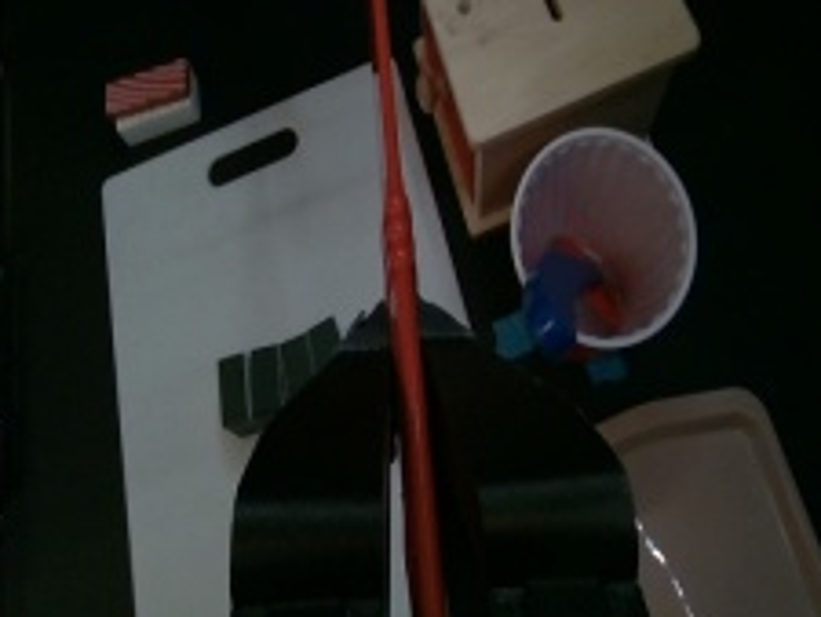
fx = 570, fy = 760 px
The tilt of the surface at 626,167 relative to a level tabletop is 82 deg.
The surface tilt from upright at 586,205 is 7 deg.
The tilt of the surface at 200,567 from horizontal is 1 deg.
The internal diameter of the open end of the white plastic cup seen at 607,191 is 9.0 centimeters.
